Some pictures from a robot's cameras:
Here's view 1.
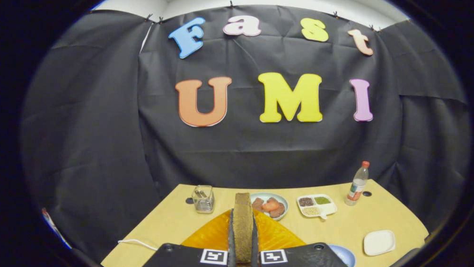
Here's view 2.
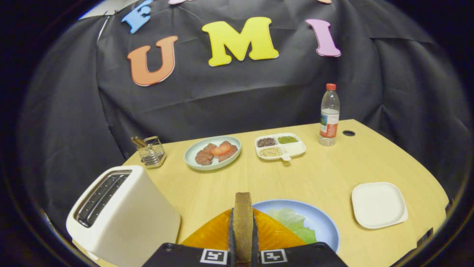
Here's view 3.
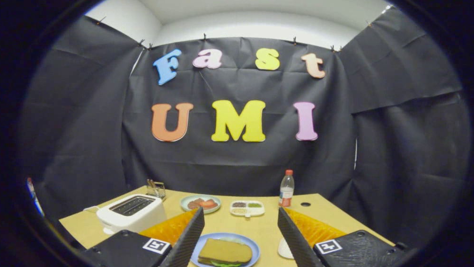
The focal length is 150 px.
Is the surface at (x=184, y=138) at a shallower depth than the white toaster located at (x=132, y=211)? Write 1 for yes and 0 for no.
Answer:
0
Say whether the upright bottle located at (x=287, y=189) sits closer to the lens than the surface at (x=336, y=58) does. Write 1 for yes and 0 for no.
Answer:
1
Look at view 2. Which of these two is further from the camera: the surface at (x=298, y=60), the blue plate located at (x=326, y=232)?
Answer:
The surface at (x=298, y=60).
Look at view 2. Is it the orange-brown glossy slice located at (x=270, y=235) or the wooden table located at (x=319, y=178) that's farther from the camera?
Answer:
The wooden table.
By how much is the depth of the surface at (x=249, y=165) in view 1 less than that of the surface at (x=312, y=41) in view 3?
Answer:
21.5 centimeters.
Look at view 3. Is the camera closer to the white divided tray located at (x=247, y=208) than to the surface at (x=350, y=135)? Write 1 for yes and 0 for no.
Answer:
1
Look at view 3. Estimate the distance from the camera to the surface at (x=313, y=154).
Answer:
98.2 centimeters.
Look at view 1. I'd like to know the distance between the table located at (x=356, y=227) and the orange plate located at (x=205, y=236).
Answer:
59.5 centimeters.
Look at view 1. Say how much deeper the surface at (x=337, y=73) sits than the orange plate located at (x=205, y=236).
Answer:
62.4 centimeters.
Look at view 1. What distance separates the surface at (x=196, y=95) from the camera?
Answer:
80.1 centimeters.
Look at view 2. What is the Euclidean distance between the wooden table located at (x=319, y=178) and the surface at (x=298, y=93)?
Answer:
56.8 centimeters.
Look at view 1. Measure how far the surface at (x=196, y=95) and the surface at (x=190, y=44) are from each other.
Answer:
41.5 centimeters.
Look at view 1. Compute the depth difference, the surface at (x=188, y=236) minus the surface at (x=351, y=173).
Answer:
-40.0 centimeters.
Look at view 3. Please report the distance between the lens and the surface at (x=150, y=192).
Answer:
62.2 centimeters.
